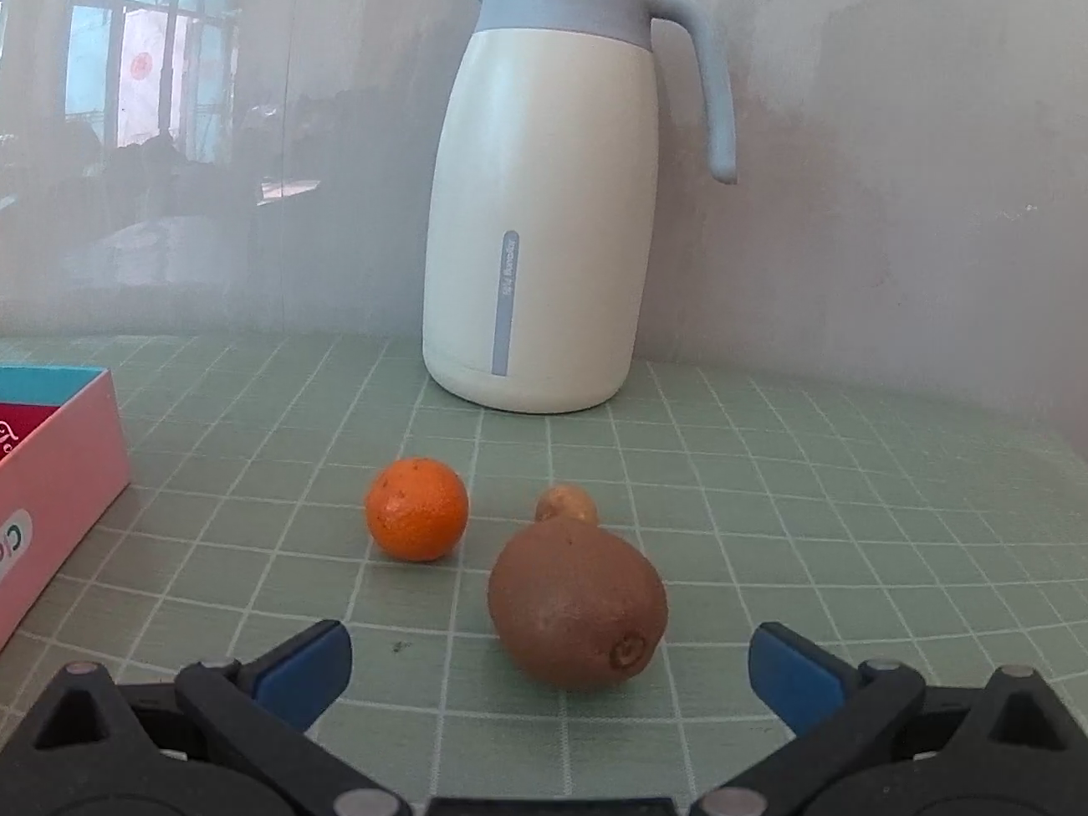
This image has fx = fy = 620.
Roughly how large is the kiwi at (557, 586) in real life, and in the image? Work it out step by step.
Actual size ≈ 5.6 cm
Edges: (511, 538), (639, 673)
Apparent size = √((639 - 511)² + (673 - 538)²) = 186 px
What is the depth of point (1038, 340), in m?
0.44
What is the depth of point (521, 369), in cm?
32.0
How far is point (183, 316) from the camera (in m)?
0.42
